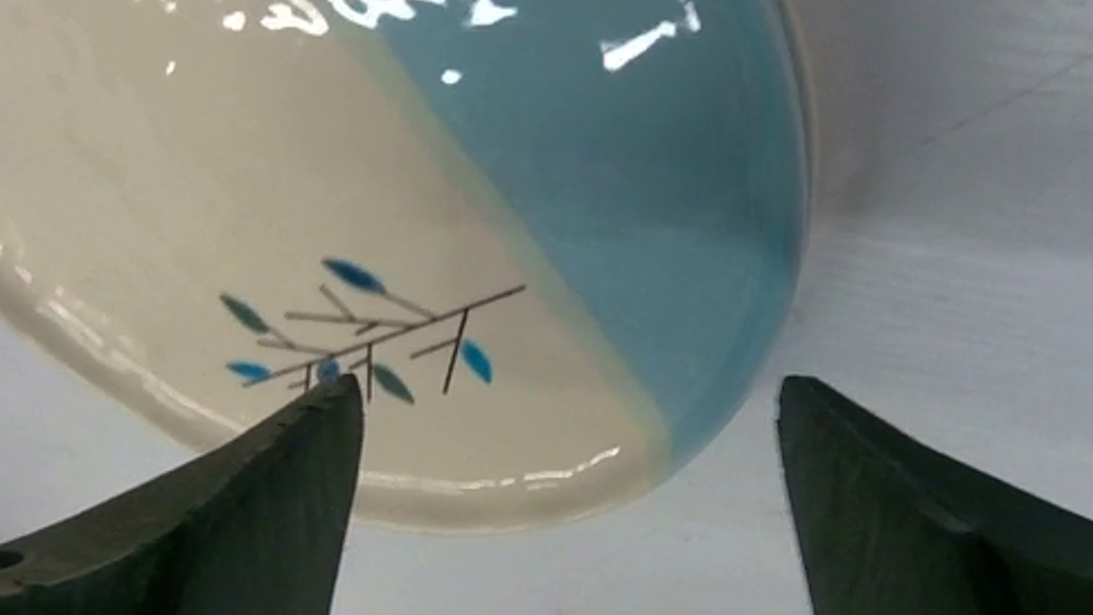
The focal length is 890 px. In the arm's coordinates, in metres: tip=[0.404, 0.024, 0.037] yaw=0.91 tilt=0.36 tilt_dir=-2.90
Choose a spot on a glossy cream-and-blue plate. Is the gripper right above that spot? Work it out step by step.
Glossy cream-and-blue plate: at (253, 97)
Spot straight below the gripper: (620, 264)
Error right in the image ≈ -0.081 m
Error up in the image ≈ 0.026 m
Image right, in the arm's axes = (cos(yaw), sin(yaw)) = (cos(0.91), sin(0.91)) = (0.614, 0.790)
Image up, in the arm's axes = (-sin(yaw), cos(yaw)) = (-0.790, 0.614)
Move = error right × image right + error up × image up = -0.081 × (0.614, 0.790) + 0.026 × (-0.790, 0.614) = (-0.070, -0.048) m
Target = tip + move = (0.404, 0.024) + (-0.070, -0.048) = (0.334, -0.024) m
Length of the move = √((-0.070)² + (-0.048)²) = 0.085 m
Lined up (within 0.02 m)? 0.085 ≥ 0.02, so no
